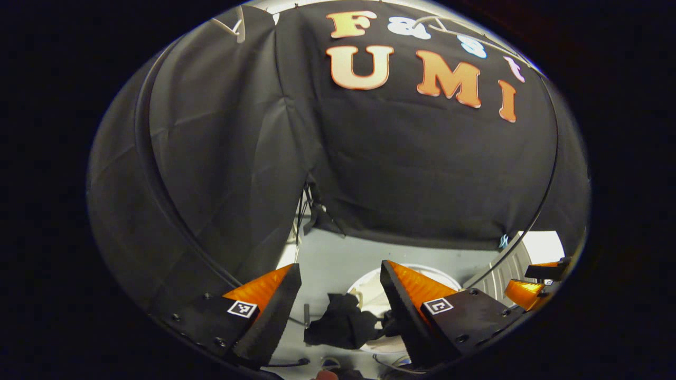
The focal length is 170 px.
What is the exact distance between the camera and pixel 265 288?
96 mm

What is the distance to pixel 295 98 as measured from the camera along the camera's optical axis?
73.8 centimetres

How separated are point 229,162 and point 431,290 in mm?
698

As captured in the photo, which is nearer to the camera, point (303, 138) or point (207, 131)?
point (207, 131)

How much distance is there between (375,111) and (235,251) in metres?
0.954

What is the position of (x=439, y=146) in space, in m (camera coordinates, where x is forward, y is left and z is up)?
(0.693, -0.500, 0.254)

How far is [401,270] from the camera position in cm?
12.4

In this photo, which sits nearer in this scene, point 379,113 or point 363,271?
point 379,113

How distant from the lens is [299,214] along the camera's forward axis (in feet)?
3.252

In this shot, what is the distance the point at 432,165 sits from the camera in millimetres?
755

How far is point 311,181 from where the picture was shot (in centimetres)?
95.6

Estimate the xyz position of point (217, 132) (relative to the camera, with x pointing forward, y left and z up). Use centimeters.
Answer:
(45.6, 42.6, 24.5)

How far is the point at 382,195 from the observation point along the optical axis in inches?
36.69

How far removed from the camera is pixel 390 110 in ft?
2.213

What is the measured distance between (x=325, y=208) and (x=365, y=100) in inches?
28.91

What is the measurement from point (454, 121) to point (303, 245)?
3.722 feet

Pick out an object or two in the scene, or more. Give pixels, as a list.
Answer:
- black clothes [341, 326]
- white laundry hamper [370, 287]

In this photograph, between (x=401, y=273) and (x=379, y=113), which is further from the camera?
(x=379, y=113)
